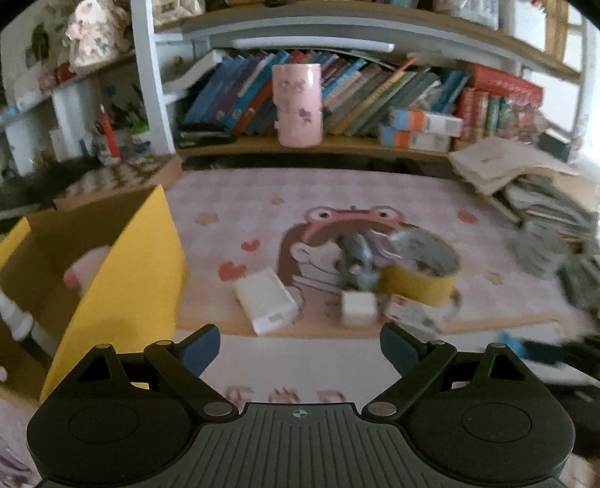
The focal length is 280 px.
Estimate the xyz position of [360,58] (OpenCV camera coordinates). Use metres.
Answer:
(0.116, -0.394, 0.439)

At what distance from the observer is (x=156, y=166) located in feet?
1.532

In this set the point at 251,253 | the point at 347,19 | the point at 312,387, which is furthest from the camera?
the point at 347,19

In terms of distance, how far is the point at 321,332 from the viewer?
0.250 metres

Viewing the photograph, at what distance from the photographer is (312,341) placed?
0.795 ft

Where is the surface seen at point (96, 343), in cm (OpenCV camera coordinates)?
(-12.5, 5.2, 13.1)

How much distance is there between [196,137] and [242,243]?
34.6 centimetres

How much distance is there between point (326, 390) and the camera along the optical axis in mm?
206

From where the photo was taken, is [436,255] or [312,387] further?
[436,255]

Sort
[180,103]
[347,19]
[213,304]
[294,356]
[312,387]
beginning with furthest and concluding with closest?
1. [180,103]
2. [347,19]
3. [213,304]
4. [294,356]
5. [312,387]

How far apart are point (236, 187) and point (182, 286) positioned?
242mm

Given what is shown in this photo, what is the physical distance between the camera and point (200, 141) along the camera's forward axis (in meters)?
0.543

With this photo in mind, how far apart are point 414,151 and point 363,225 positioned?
25.5 cm

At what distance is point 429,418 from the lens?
0.172 ft

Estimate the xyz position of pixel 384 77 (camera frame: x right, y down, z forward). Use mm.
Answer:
(168, -366, 464)

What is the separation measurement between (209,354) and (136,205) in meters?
0.194

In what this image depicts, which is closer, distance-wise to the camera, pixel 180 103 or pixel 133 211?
pixel 133 211

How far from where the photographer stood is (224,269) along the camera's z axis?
31.5cm

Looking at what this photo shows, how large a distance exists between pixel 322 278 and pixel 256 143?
36.7cm

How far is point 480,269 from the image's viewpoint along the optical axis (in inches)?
11.84

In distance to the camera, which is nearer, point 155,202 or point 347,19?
point 155,202

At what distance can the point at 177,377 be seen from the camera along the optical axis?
0.071 metres

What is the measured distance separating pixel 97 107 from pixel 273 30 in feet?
2.087
